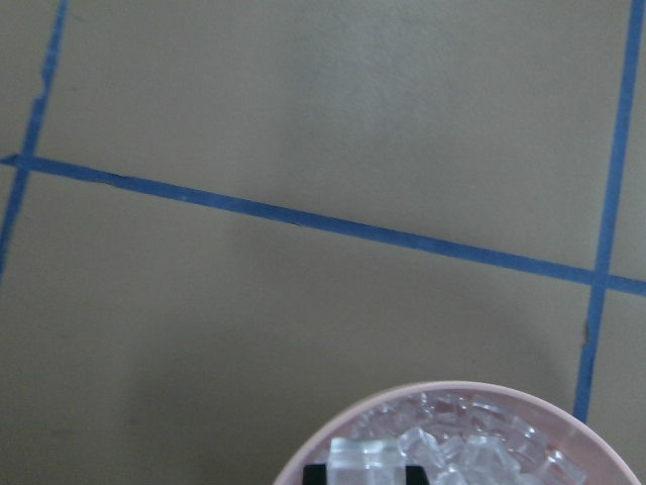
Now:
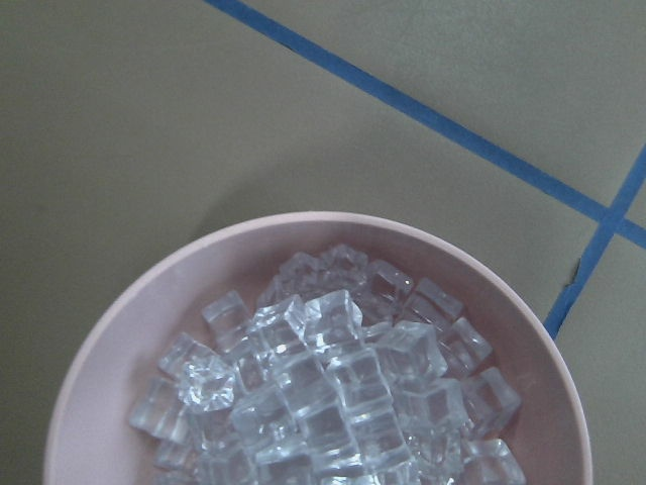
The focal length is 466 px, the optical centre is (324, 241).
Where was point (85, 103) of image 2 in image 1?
[144, 324]
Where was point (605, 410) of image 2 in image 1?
out of view
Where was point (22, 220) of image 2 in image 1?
[120, 439]
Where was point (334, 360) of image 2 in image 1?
out of view
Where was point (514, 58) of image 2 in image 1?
[476, 176]
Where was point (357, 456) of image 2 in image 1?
out of view
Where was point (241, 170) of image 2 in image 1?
[289, 337]
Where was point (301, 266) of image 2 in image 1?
[372, 415]
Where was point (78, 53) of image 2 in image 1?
[126, 284]
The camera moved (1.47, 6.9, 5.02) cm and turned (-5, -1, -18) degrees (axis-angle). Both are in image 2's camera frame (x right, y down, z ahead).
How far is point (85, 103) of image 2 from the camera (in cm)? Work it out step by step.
In image 1: (144, 324)
Lens distortion: small
Without the rotation = (144, 324) rotated by (5, 1, 18) degrees = (144, 225)
Disparity in y = 225 − 103 = 122 px
Pixels from centre = 225 − 241 = -16 px
Depth = (focal length × move down − pixels from centre × move ahead) ÷ disparity = (466 × 6.9 − (-16) × 5.02) ÷ 122 = (3215.4 − (-80.32)) ÷ 122 = 3295.72 ÷ 122 = 27.0 cm
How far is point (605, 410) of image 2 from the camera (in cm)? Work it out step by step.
In image 1: out of view, so can't triangulate
Depth by eye ≈ 26.7 cm
